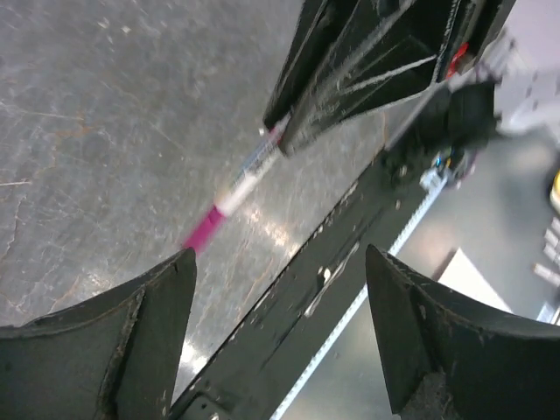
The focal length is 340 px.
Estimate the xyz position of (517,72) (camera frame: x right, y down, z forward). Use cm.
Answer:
(45.8, -27.4, 67.0)

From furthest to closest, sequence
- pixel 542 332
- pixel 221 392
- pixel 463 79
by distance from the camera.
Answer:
1. pixel 463 79
2. pixel 221 392
3. pixel 542 332

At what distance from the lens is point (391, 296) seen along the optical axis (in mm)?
114

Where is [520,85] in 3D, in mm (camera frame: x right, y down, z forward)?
(279, -149, 403)

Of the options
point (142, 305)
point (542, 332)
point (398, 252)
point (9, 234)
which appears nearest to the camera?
point (542, 332)

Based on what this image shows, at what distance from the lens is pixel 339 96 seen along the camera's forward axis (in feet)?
0.489

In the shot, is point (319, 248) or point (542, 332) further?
point (319, 248)

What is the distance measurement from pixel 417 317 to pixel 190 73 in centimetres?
43.3

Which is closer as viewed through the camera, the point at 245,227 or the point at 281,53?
the point at 245,227

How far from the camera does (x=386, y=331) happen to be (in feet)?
0.386

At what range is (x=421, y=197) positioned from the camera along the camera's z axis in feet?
1.857

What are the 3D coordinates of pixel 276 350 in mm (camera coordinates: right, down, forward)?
(-13, 189, 464)

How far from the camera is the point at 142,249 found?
41.0 cm

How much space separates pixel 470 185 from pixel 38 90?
0.654m

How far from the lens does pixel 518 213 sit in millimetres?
651

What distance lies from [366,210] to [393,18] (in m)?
0.424

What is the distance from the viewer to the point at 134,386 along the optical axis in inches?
3.40

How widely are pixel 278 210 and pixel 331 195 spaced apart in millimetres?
86

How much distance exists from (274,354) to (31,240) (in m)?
0.322

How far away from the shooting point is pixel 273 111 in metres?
0.166

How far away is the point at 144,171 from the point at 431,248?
455mm

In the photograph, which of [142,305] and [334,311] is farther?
[334,311]

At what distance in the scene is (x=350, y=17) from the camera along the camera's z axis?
12.9 cm
